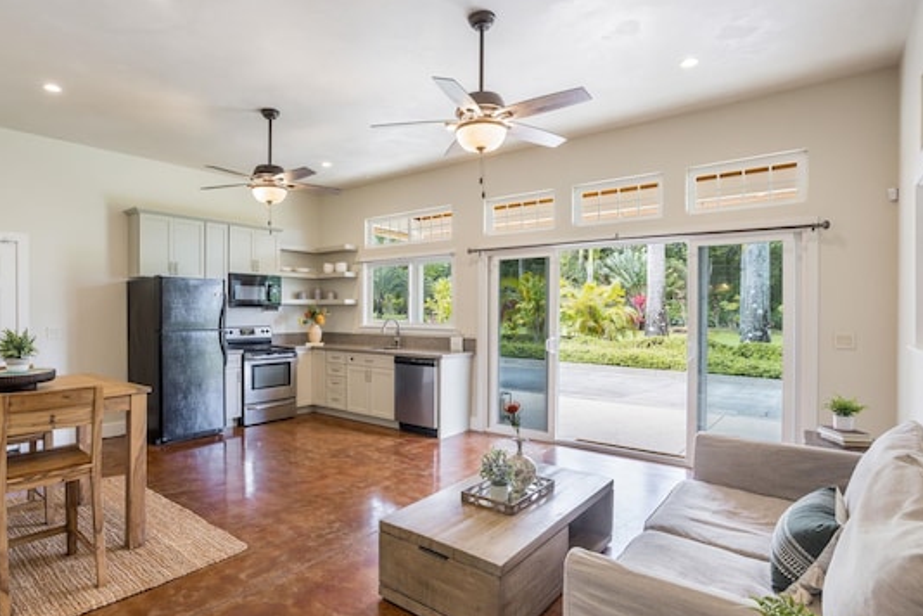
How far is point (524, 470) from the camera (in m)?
2.643
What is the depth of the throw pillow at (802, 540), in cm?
168.9
